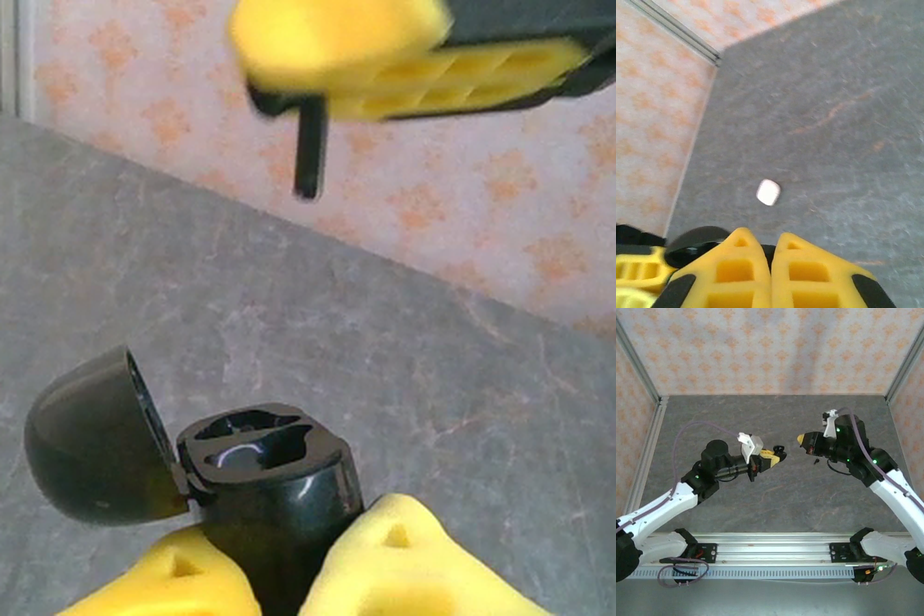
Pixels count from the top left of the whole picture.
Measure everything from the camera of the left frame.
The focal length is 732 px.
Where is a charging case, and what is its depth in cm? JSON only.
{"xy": [256, 453], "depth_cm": 9.8}
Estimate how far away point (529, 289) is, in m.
0.722
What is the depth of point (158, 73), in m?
0.765
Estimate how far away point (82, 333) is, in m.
0.535
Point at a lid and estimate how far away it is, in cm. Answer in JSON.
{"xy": [90, 439], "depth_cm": 8.5}
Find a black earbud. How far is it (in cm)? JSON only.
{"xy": [309, 147], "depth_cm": 14.8}
